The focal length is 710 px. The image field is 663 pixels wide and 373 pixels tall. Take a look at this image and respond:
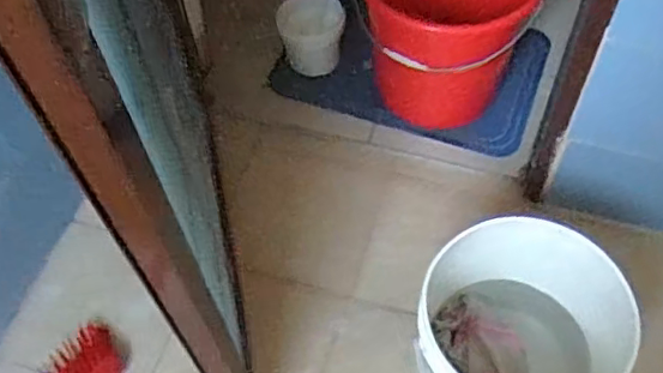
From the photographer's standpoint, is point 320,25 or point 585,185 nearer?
point 585,185

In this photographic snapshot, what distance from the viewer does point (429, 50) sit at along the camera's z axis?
1338mm

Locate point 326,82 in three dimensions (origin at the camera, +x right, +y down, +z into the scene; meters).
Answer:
(-0.010, -0.234, 1.592)

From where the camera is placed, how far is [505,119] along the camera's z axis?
1.51 meters

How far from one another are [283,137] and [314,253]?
0.951 feet

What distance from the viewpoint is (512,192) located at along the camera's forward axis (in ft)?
4.95

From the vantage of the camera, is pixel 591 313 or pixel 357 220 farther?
pixel 357 220

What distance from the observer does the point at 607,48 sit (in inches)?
44.57

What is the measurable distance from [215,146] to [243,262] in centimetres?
27.7

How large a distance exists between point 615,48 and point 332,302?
27.11 inches

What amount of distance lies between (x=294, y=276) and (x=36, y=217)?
509 millimetres

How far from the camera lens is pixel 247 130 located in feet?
5.18

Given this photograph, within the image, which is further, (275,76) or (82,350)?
(275,76)

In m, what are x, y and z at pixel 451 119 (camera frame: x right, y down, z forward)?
(0.260, -0.146, 1.524)

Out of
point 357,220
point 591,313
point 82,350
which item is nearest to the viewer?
point 591,313

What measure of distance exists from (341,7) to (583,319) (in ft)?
2.81

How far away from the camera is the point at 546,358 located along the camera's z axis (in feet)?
3.88

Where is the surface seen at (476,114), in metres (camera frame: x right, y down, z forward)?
(0.313, -0.155, 1.513)

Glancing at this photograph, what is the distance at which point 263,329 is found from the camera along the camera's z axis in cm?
135.7

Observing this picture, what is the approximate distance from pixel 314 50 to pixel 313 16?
7.6cm

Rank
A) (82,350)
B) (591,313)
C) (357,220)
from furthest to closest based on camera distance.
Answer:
1. (357,220)
2. (82,350)
3. (591,313)

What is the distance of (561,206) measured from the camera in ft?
4.47

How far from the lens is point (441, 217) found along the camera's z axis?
4.723 feet
